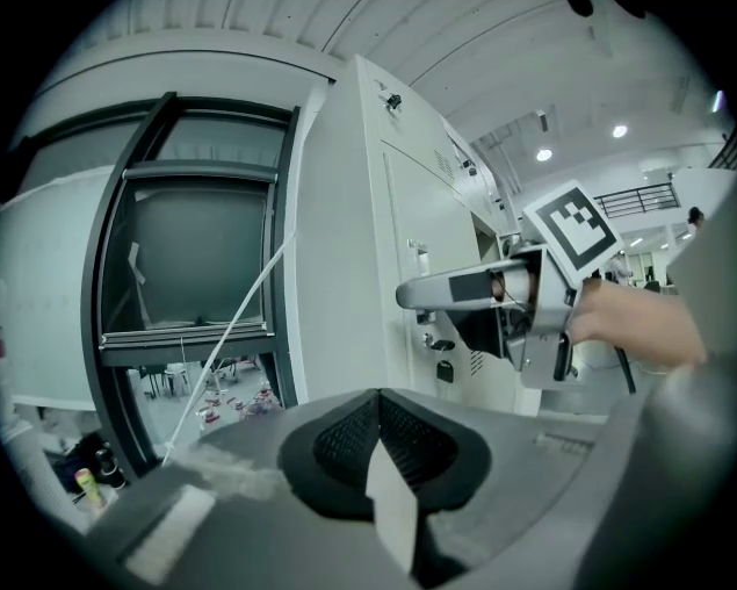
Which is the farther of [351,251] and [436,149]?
[436,149]

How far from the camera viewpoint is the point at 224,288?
684mm

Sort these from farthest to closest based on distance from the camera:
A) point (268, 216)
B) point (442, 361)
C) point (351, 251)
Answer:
point (268, 216), point (351, 251), point (442, 361)

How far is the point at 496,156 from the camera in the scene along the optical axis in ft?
10.33

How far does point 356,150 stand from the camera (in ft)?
0.73

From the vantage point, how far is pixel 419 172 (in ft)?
0.88

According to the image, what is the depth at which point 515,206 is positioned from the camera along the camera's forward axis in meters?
4.32

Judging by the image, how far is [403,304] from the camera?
0.503ft

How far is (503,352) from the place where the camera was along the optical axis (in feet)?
0.49

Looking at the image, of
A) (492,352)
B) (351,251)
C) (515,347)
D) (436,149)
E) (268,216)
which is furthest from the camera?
(268,216)

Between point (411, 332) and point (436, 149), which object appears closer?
point (411, 332)

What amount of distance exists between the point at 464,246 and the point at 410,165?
0.619 ft

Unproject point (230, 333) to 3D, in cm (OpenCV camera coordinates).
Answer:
(-56.6, 15.6, 60.3)

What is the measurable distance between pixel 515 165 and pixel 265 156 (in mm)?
5986

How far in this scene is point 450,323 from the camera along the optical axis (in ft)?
0.82

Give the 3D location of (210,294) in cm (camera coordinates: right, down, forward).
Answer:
(-72.6, -0.6, 65.2)

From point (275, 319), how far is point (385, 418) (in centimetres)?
72.9

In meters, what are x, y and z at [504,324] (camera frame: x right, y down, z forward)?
(0.141, 0.030, 0.153)

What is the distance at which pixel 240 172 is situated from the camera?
654 millimetres

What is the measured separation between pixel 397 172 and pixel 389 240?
12.6 centimetres

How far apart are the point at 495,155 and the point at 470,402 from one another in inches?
219.24

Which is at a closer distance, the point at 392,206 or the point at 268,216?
the point at 392,206

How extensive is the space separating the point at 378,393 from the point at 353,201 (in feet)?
0.76
